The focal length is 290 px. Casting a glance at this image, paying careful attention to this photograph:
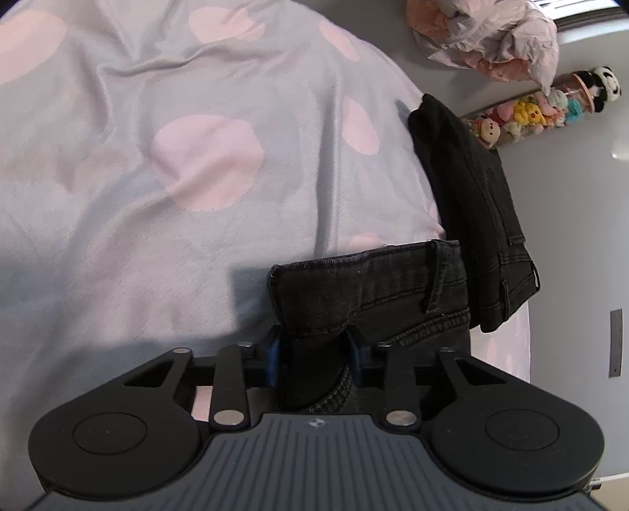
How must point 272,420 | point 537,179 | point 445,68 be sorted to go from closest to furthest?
point 272,420 → point 445,68 → point 537,179

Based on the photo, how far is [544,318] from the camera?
1.314 meters

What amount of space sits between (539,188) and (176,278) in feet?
6.298

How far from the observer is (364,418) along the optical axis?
0.202 feet

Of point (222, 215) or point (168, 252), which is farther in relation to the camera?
point (222, 215)

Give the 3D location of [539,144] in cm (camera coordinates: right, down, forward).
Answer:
(138.5, -73.6, 132.3)

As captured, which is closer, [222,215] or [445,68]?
[222,215]

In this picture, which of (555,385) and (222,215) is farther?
(555,385)

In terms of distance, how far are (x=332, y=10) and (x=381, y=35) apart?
257 mm

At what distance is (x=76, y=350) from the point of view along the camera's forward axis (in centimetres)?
9.5

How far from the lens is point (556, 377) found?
120.5 centimetres

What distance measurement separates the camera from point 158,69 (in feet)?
0.474

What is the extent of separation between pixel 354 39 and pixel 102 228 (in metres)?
0.422

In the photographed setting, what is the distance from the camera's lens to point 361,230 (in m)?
0.246

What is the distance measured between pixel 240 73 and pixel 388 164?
0.600 feet

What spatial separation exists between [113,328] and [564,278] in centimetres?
189.5

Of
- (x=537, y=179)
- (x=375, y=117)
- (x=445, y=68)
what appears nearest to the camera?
(x=375, y=117)

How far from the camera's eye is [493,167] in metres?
0.380

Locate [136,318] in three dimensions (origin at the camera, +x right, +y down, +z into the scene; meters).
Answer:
(-0.086, 0.027, 0.119)

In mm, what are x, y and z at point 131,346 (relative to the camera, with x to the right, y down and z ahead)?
(-87, 40, 115)

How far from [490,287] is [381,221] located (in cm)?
18.0

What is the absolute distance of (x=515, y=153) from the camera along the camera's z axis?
145.2 cm

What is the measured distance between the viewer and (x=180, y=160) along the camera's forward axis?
14.5cm
